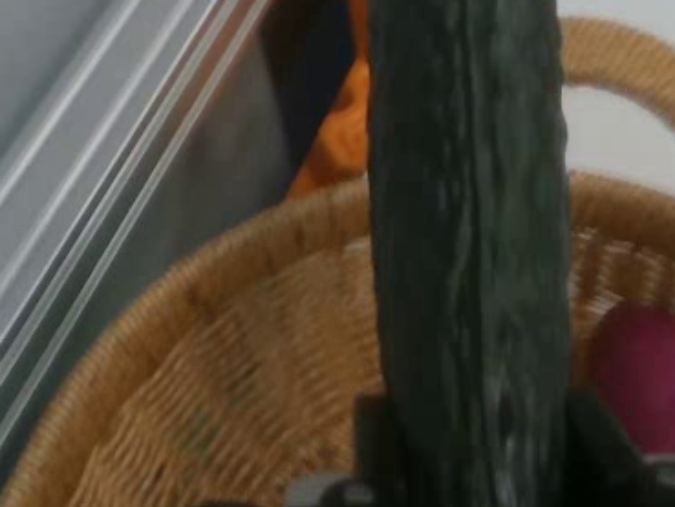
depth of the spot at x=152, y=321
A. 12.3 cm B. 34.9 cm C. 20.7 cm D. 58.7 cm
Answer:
B
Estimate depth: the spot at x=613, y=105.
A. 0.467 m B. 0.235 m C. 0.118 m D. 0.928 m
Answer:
A
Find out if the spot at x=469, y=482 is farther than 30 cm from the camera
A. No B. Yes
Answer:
A
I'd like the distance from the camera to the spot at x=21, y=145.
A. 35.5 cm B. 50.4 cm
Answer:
B
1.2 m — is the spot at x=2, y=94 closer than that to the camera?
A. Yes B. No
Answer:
A
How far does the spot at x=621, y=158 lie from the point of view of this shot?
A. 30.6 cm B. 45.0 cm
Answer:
B
